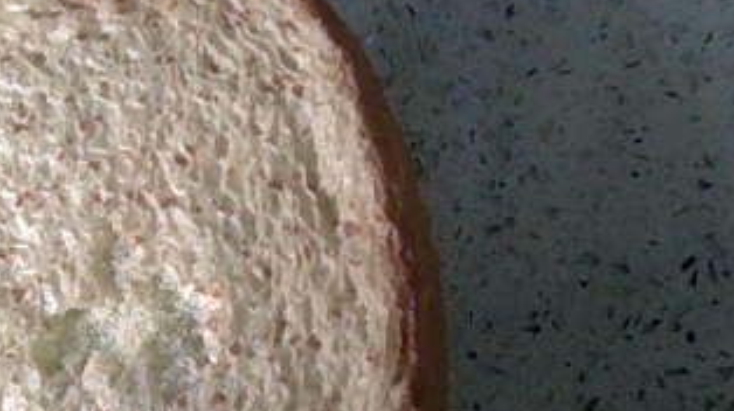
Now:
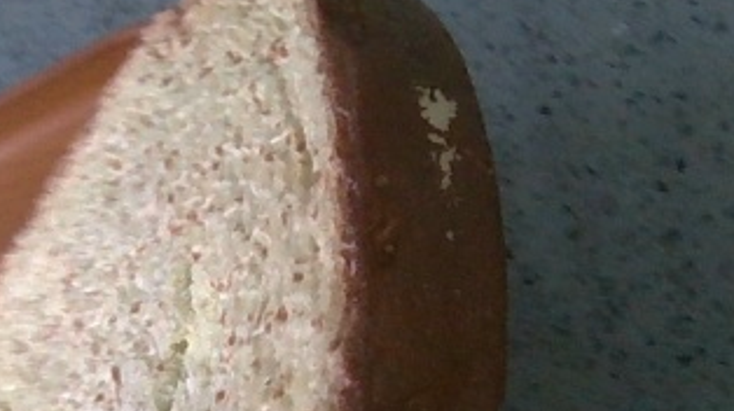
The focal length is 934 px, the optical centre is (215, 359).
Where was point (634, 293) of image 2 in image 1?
[444, 154]
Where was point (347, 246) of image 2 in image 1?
moved
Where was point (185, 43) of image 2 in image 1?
moved
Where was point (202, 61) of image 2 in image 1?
moved
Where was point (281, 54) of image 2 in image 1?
moved
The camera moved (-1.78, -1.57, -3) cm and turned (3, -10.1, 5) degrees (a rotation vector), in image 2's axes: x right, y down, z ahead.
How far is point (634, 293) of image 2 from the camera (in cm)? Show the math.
In image 1: (444, 154)
Lens distortion: small
With the camera's turn undone = (444, 154) rotated by (-3, 10.1, -5) degrees = (606, 167)
Parallax in y = 167 - 293 = -126 px
Pixels from centre = 167 - 359 = -192 px
Depth = (focal length × move down - pixels from centre × move ahead) / parallax = (934 × (-1.57) - (-192) × (-3)) / (-126) = (-1466.38 - 576) / (-126) = -2042.38 / (-126) = 16.2 cm
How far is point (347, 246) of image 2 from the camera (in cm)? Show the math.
In image 1: it moved, so can't triangulate
Depth ≈ 7.4 cm
